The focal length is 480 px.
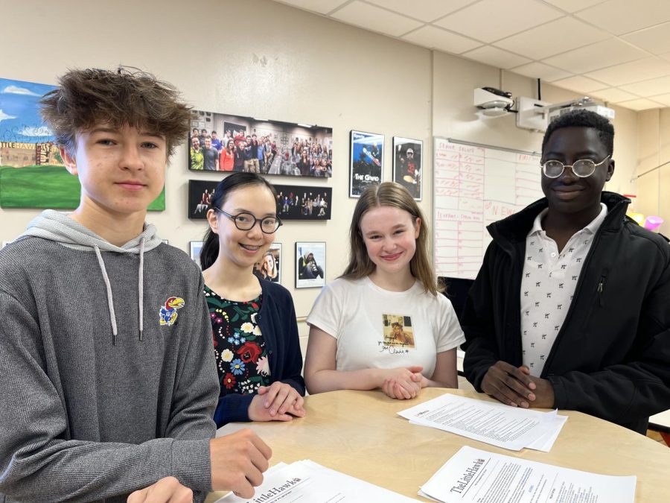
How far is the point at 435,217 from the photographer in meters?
3.89

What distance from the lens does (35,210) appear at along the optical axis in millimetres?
2311

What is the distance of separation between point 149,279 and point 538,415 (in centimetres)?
101

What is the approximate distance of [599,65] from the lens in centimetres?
418

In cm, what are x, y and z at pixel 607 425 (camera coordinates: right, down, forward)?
(67, 43, 119)

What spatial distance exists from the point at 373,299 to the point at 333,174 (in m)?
1.76

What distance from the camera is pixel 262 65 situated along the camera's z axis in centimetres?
298

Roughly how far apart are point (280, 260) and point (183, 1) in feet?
5.18

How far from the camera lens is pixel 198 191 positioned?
8.99 ft

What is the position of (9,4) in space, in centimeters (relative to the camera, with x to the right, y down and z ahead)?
(-148, -112, 220)

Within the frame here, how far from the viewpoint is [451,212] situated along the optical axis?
400 centimetres

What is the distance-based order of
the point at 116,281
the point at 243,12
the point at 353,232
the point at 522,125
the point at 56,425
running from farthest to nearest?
the point at 522,125 > the point at 243,12 > the point at 353,232 > the point at 116,281 > the point at 56,425

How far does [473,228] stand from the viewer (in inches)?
164

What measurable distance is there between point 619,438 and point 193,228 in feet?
7.48

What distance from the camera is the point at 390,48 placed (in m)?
3.58

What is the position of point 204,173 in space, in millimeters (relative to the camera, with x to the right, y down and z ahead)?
(-758, -454, 2805)

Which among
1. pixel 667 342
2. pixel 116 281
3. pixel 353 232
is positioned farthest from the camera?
pixel 353 232

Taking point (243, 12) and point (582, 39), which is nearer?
point (243, 12)

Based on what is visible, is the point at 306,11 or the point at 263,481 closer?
the point at 263,481

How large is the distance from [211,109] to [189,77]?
206 mm

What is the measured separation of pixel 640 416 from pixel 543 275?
0.47 m

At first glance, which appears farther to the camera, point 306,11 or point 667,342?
point 306,11

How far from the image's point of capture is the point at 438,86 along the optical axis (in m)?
3.88
